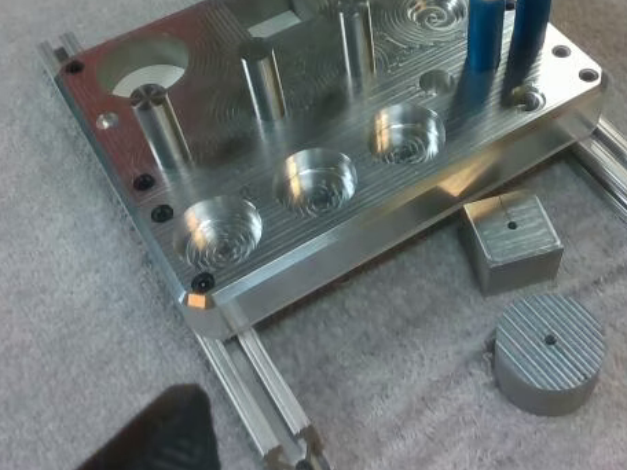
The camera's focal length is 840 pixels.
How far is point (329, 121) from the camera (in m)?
0.428
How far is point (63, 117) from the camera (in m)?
0.514
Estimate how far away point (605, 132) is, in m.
0.461
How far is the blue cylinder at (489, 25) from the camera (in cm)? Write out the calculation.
True size ≈ 1.7 cm
Opposite edges: (469, 24), (502, 26)
Size in the image = √((502 - 469)² + (26 - 24)²) = 33 px
Distance from the camera = focal length × true size / size in the image = 840 × 1.7 / 33 = 43.3 cm
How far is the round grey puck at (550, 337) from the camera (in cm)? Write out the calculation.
True size ≈ 5.4 cm
Opposite edges: (545, 414), (553, 294)
Size in the image = √((553 - 545)² + (414 - 294)²) = 120 px
Distance from the camera = focal length × true size / size in the image = 840 × 5.4 / 120 = 37.8 cm
